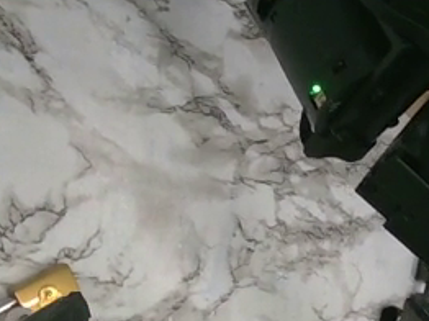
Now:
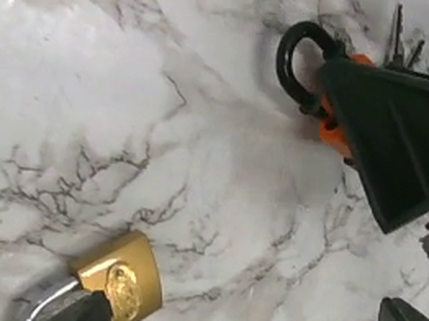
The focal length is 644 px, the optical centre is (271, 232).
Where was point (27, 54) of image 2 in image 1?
out of view
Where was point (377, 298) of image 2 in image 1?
out of view
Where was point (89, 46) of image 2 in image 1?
[11, 126]
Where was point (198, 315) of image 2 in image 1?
out of view
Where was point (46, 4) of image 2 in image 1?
out of view
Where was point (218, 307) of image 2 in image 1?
out of view
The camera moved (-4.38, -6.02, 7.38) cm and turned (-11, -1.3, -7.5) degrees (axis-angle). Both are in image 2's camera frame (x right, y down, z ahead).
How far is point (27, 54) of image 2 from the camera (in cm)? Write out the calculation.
Same point in image 1: out of view, so can't triangulate
Depth by eye ≈ 20.2 cm
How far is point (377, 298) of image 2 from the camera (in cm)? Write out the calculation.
Same point in image 1: out of view, so can't triangulate
Depth by eye ≈ 41.8 cm
